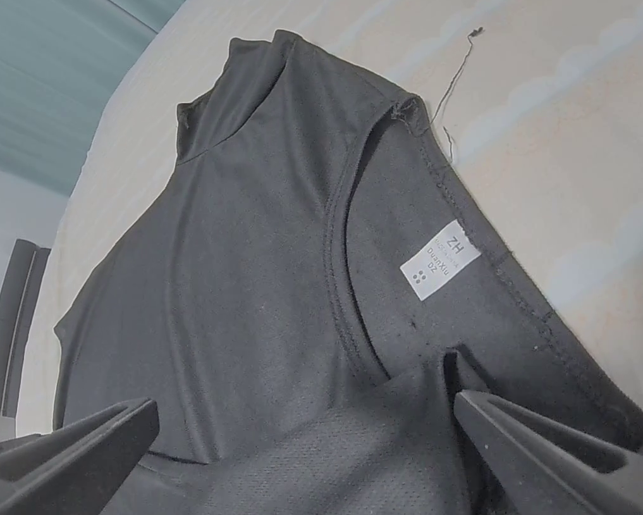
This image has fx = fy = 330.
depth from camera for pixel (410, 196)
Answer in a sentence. The distance from the camera to pixel (410, 196) is 15.3 centimetres.
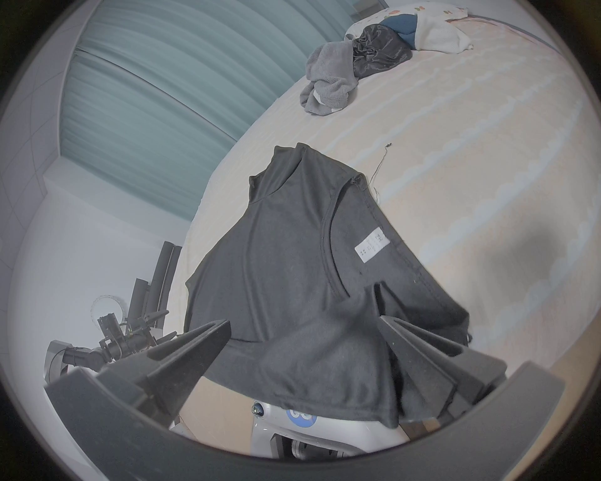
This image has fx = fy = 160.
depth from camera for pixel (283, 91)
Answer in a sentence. The distance from the camera to pixel (283, 91) is 106.0 centimetres.
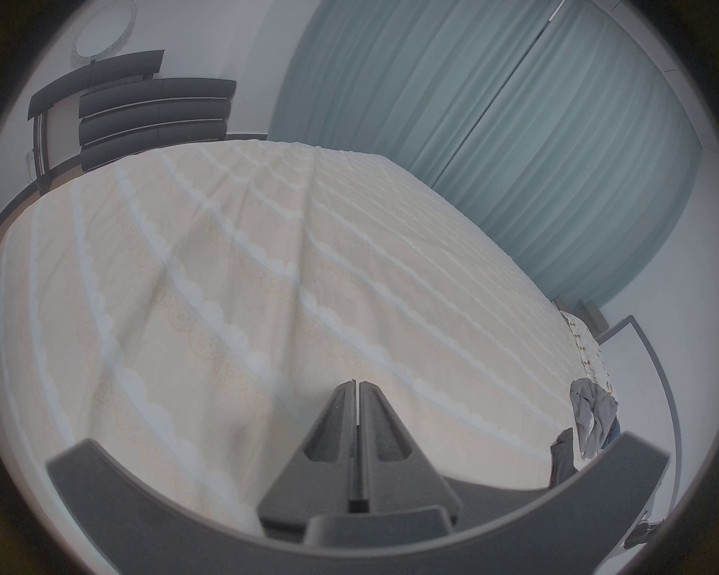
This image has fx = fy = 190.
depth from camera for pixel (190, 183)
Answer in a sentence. The distance from the camera to pixel (190, 183) is 19.1 centimetres.
